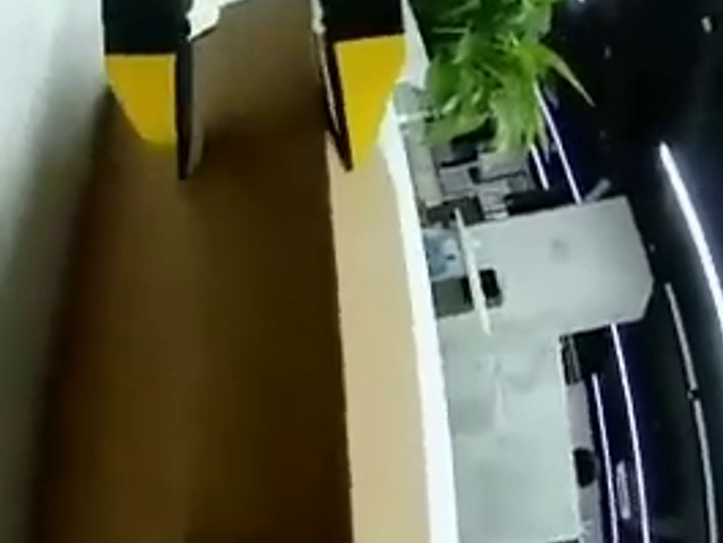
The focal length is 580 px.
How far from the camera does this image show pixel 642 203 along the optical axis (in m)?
4.266

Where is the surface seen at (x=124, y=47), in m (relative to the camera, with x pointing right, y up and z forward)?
(-0.066, 0.067, 0.148)

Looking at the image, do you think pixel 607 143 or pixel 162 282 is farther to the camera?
pixel 607 143

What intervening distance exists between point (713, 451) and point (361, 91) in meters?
4.547

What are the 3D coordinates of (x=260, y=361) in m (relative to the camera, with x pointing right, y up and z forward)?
(-0.023, -0.020, 0.127)

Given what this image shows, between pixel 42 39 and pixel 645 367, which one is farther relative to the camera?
pixel 645 367

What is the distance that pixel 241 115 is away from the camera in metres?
0.186

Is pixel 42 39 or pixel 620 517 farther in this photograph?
pixel 620 517

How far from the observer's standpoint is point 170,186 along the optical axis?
0.587 feet

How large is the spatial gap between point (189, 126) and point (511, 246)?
4.624 meters

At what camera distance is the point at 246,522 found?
0.351 feet

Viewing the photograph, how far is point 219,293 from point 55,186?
104 mm

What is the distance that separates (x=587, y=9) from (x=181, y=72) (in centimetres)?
491.6

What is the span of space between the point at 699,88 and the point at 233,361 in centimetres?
375.8

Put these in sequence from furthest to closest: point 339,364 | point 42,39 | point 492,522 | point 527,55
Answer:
point 492,522 → point 527,55 → point 42,39 → point 339,364

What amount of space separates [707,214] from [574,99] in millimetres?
1863

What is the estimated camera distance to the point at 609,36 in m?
3.971

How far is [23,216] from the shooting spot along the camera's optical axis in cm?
17.5

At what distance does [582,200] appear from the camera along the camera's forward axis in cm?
455.9

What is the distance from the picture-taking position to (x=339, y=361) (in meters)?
0.123

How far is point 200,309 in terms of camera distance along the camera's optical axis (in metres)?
0.140

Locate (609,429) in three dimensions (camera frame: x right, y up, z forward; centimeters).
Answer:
(214.2, -125.0, 440.9)

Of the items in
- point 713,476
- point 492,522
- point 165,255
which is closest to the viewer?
point 165,255
